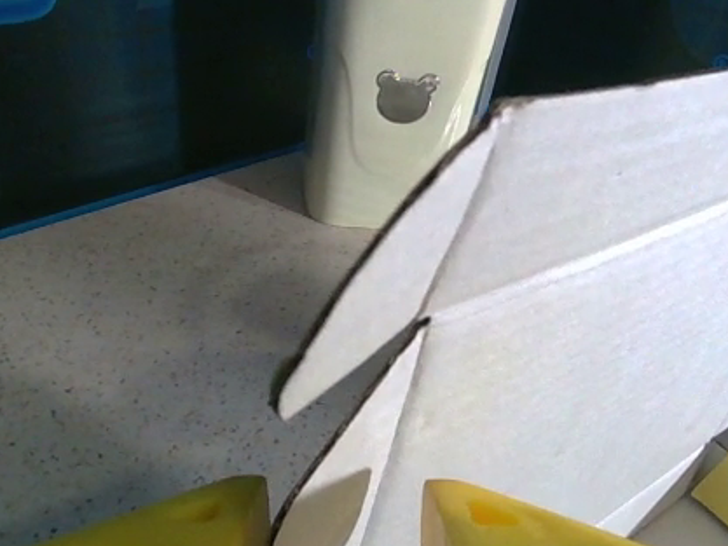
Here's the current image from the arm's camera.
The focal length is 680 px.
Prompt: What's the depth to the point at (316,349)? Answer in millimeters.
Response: The point at (316,349) sits about 66 millimeters away.

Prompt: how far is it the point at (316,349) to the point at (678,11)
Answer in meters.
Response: Approximately 0.790 meters.

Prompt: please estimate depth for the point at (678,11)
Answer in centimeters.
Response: 72.2 centimeters or so.

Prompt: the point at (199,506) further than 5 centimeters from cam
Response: Yes.

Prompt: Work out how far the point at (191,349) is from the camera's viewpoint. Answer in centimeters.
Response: The depth is 41.9 centimeters.

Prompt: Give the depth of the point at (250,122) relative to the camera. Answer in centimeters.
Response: 66.0 centimeters or so.

